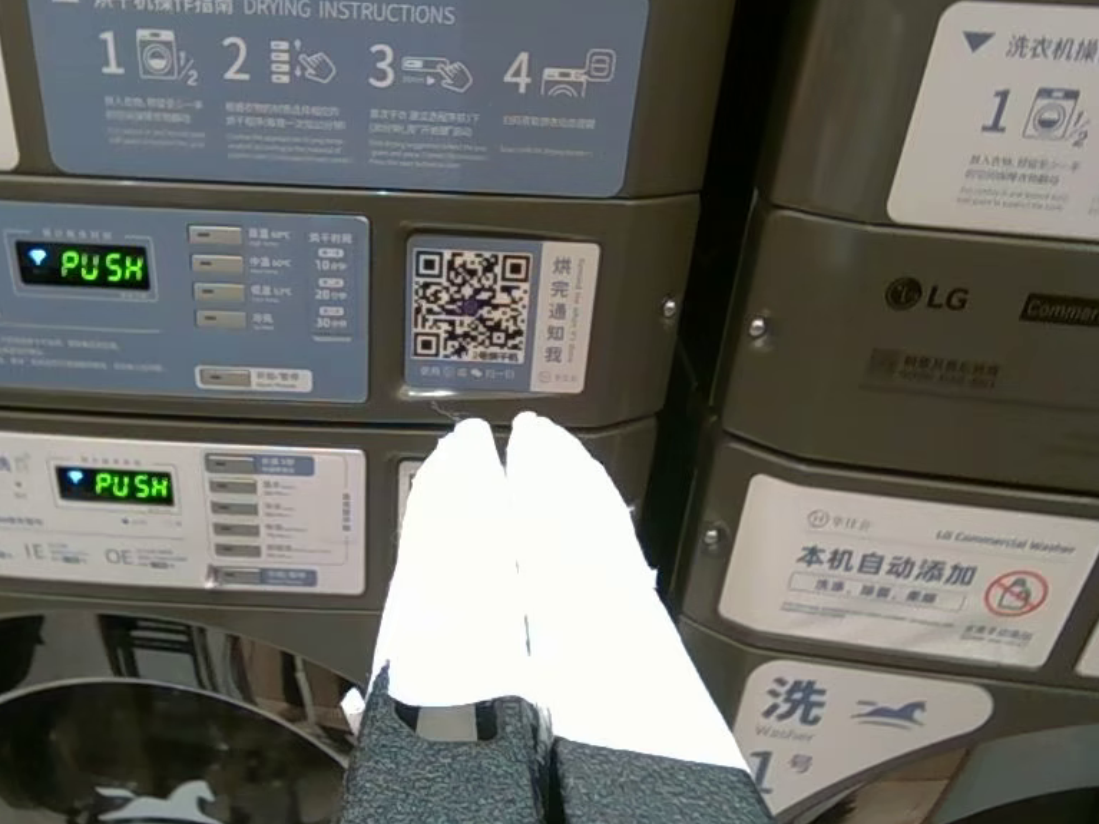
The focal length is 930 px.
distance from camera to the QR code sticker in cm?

~49.0 cm

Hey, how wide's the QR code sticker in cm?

~6.2 cm

